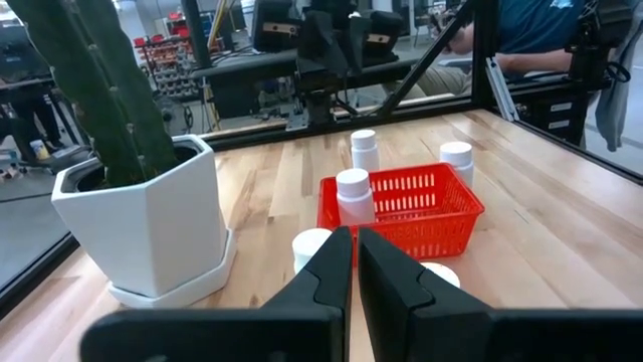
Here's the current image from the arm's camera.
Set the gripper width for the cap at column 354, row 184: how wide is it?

33 mm

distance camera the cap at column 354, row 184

336 mm

